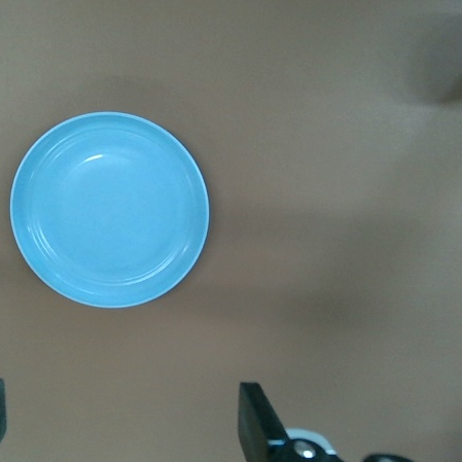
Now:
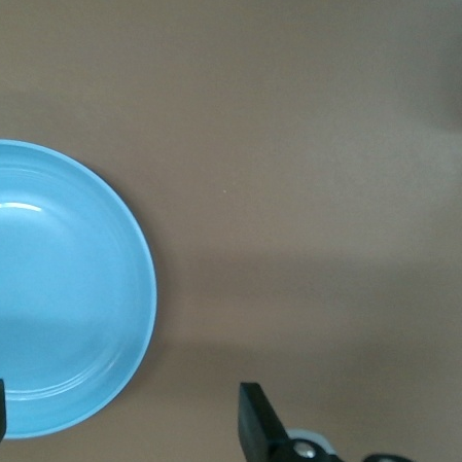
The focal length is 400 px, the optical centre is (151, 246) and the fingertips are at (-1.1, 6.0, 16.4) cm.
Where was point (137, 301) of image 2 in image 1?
[194, 222]
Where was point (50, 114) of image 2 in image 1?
[138, 92]
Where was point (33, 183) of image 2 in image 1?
[126, 140]
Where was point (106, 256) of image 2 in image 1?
[174, 192]
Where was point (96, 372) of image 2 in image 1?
[163, 269]
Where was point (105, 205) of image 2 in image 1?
[176, 156]
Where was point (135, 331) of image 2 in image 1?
[191, 243]
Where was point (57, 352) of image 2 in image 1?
[138, 255]
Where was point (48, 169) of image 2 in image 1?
[137, 131]
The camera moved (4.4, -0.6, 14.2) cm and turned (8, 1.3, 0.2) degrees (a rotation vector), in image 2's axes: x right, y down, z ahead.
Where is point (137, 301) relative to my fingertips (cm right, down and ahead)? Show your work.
In image 1: (194, 222)
Lens distortion: small
Without the rotation = (194, 222) rotated by (-8, -1.3, -0.2) degrees = (185, 278)
Shift in x = 185 - 137 = 48 px
Pixels from centre = 185 - 151 = 34 px
Depth = (focal length * move right - pixels from centre * move ahead) / shift = (400 * 4.4 - 34 * 14.2) / 48 = (1760 - 482.8) / 48 = 1277.2 / 48 = 26.6 cm
Right of the camera = (x - centre x) * depth / focal length = (137 - 151) * 26.6 / 400 = -0.9 cm
Down from the camera = (y - centre y) * depth / focal length = (301 - 246) * 26.6 / 400 = 3.7 cm
Offset = (right, down, depth) - fingertips = (-0.9, 3.7, 26.6) - (-1.1, 6.0, 16.4) = (0.2, -2.3, 10.2) cm
If I closed now, would that point be between the fingertips? no
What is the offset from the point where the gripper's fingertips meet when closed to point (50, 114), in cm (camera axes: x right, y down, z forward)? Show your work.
In image 1: (138, 92)
Lens distortion: small
Without the rotation = (138, 92) rotated by (-8, -1.3, -0.2) degrees = (129, 153)
Shift in x = 129 - 50 = 79 px
Pixels from centre = 129 - 151 = -22 px
Depth = (focal length * move right - pixels from centre * move ahead) / shift = (400 * 4.4 - (-22) * 14.2) / 79 = (1760 - (-312.4)) / 79 = 2072.4 / 79 = 26.2 cm
Right of the camera = (x - centre x) * depth / focal length = (50 - 151) * 26.2 / 400 = -6.6 cm
Down from the camera = (y - centre y) * depth / focal length = (114 - 246) * 26.2 / 400 = -8.6 cm
Offset = (right, down, depth) - fingertips = (-6.6, -8.6, 26.2) - (-1.1, 6.0, 16.4) = (-5.5, -14.6, 9.8) cm
If I closed now, would that point be between the fingertips? no
